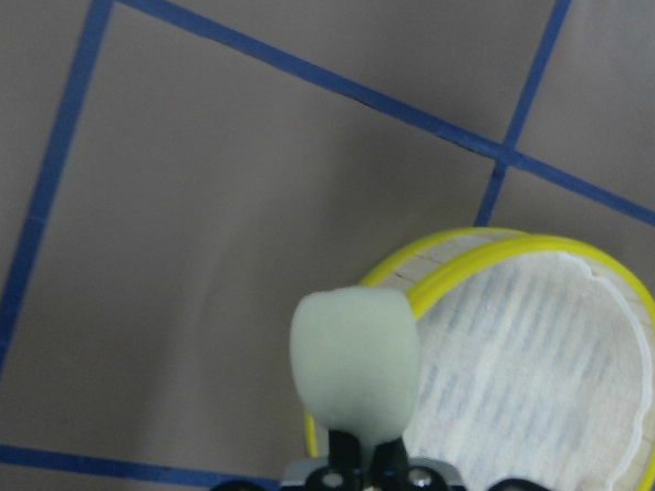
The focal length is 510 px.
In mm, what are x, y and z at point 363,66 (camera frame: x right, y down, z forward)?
(20, -101, 290)

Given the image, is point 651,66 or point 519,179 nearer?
point 519,179

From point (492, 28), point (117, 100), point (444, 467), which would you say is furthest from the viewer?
point (492, 28)

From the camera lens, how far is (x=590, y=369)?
0.331 metres

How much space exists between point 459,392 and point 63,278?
0.228 metres

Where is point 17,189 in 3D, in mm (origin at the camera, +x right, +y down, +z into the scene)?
(-149, -27, 244)

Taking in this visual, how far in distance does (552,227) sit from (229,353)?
227 millimetres

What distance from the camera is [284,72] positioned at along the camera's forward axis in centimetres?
27.6

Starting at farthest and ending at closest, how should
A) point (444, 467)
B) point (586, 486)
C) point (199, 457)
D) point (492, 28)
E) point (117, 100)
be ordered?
point (586, 486) → point (492, 28) → point (199, 457) → point (117, 100) → point (444, 467)

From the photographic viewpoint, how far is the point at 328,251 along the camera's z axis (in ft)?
0.976

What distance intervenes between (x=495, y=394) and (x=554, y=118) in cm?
18.0

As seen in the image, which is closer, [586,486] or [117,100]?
[117,100]

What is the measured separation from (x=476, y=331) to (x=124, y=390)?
20.1 cm

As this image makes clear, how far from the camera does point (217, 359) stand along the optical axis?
286 mm

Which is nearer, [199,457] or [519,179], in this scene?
[199,457]

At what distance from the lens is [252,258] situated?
28.4 cm

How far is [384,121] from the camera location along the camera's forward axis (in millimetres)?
298

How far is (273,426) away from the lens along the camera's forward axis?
301 mm

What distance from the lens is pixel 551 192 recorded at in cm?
34.1

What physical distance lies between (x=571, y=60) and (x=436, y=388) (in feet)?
0.744

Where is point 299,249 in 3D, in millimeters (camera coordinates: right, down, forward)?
(-16, 2, 292)

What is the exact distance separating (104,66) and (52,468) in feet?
0.683

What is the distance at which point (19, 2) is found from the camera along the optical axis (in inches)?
9.23
